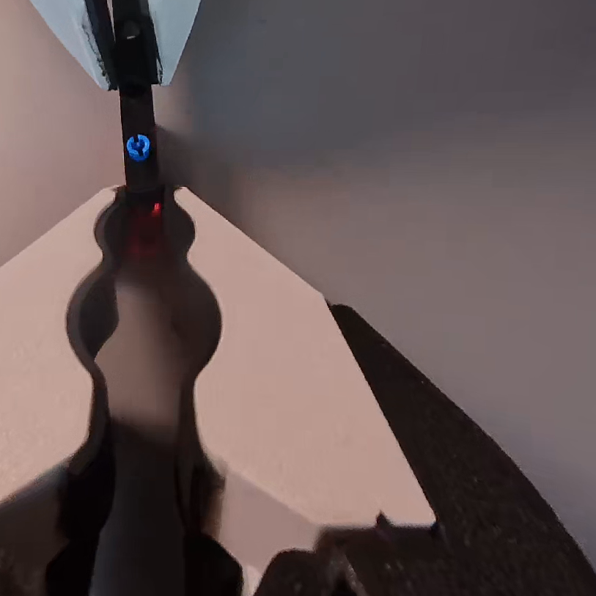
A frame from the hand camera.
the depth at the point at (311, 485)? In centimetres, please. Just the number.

7.3

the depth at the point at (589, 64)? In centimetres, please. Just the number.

17.4

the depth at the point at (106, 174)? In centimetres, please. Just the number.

14.8

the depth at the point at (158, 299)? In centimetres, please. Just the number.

14.6

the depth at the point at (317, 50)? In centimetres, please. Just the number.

16.4

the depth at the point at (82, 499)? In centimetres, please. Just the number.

7.0

